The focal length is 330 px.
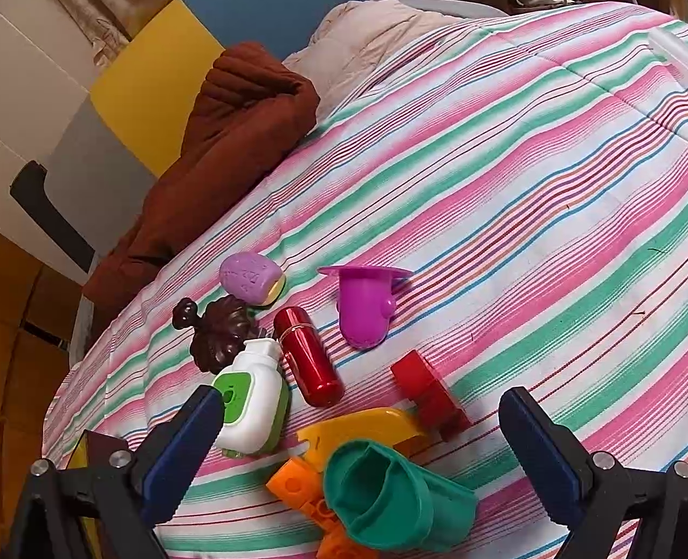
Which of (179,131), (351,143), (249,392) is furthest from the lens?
(179,131)

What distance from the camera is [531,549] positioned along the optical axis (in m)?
0.093

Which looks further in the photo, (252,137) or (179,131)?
(179,131)

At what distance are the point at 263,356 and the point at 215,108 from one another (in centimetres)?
43.1

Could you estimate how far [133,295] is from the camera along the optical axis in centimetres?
43.7

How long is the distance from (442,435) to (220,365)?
15.7cm

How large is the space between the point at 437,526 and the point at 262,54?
489 millimetres

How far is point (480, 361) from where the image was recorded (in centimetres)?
15.7

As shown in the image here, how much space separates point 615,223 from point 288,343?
0.215m

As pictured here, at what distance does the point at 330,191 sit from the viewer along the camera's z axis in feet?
0.951

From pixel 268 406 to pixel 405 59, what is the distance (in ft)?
1.365

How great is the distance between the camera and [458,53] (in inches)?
11.85

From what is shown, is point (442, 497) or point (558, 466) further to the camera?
point (442, 497)

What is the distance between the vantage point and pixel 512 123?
219 millimetres

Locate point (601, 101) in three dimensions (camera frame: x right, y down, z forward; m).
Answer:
(0.209, -0.151, 0.182)

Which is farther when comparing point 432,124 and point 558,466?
point 432,124

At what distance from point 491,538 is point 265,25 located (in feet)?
3.066

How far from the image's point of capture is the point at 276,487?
141mm

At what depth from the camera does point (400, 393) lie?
17.2cm

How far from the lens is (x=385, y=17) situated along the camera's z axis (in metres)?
0.424

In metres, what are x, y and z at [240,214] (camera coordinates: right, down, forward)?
(-0.112, -0.070, 0.343)

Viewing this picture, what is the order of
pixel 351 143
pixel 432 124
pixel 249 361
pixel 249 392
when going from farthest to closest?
pixel 351 143, pixel 432 124, pixel 249 361, pixel 249 392

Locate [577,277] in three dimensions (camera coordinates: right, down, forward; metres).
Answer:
(0.125, -0.002, 0.146)
